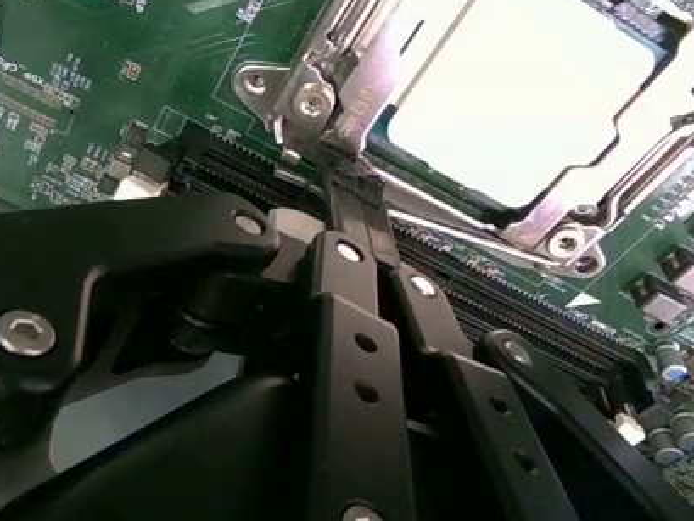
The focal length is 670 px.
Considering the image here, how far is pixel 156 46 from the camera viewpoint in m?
0.142

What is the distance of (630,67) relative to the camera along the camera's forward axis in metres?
0.137

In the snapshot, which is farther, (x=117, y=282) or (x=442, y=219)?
(x=442, y=219)

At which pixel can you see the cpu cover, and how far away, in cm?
[384, 4], 13.0 cm

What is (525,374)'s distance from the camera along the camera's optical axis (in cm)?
11.4

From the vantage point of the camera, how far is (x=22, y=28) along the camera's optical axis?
0.459 ft

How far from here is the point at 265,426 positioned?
8.1cm

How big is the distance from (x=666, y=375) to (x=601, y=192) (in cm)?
6.3

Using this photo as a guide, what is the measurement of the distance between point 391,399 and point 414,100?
76 mm

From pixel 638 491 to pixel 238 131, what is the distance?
0.107 m

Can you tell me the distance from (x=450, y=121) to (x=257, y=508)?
0.097 meters

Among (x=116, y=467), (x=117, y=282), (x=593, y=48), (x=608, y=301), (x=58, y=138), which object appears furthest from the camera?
(x=608, y=301)

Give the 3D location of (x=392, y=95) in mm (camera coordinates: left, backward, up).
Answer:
(-9, -141, 34)

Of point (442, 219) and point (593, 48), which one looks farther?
point (442, 219)

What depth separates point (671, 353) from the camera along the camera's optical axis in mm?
190

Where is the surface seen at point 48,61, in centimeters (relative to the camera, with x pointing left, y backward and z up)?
(6.7, -14.5, 4.5)

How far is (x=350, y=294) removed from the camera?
4.18 inches

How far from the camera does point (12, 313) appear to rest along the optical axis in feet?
0.234
